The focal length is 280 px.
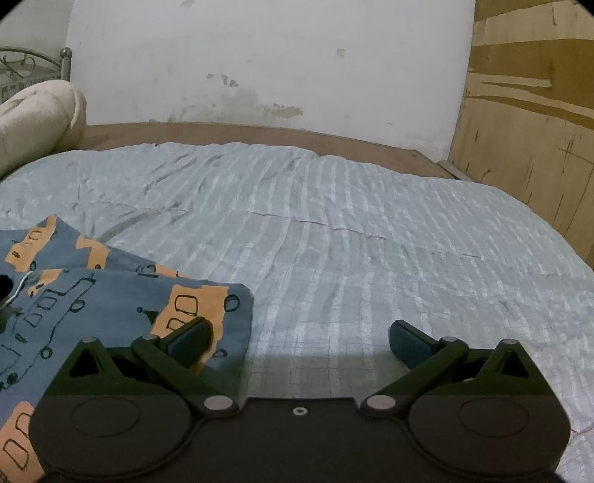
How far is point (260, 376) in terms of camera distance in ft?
0.39

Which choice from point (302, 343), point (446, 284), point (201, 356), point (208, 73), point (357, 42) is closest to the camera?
point (201, 356)

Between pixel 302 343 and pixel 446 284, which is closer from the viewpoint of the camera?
pixel 302 343

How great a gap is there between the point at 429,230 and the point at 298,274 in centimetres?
17.5

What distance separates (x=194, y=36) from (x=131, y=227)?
1333mm

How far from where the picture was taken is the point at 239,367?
119 millimetres

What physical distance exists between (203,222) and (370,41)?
4.071 feet

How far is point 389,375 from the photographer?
12.2 centimetres

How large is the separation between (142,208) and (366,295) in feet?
0.80

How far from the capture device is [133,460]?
0.105 ft

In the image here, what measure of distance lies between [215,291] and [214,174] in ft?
0.79

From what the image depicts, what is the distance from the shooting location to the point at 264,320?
15.3 cm

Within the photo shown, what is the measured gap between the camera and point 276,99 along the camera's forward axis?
1.14m

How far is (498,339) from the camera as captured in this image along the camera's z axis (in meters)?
0.15

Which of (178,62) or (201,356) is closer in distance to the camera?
(201,356)

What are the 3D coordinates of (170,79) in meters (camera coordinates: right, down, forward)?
(-0.673, -0.900, 1.093)

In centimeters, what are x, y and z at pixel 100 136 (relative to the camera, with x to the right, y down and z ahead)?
(-90.3, -53.5, 91.5)

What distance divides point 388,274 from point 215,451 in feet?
0.61

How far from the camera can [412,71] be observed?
1.00 m

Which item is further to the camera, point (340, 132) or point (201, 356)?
point (340, 132)

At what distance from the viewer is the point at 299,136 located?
3.383 feet

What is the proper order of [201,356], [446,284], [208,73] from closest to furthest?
[201,356]
[446,284]
[208,73]

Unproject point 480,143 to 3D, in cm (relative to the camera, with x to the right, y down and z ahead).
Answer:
(72.6, -45.4, 88.3)
